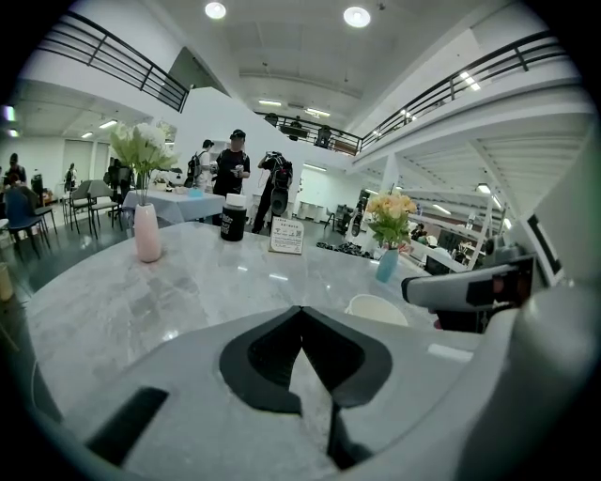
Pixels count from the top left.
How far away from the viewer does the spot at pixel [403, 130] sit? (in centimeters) 198.6 centimeters
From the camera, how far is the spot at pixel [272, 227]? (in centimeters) 46.8 centimeters
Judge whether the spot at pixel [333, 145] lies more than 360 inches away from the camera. No
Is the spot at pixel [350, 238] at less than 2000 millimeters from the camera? No
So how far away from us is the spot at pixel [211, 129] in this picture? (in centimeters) 261.8 centimeters
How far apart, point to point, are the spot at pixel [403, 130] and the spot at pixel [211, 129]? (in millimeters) 4216 millimeters
